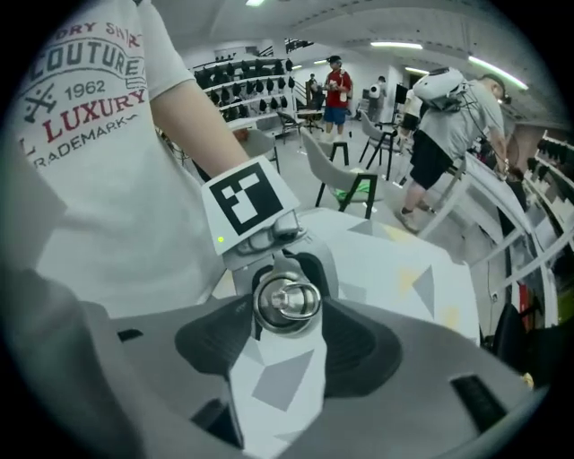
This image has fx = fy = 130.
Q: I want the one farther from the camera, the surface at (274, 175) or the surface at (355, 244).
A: The surface at (355, 244).
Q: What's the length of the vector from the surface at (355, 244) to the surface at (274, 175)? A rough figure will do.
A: 0.23 m.
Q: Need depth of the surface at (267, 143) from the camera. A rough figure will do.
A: 1.05 m.
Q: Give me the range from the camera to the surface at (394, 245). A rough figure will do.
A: 0.25 m.
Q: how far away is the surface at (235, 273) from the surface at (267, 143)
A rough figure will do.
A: 1.22 m.
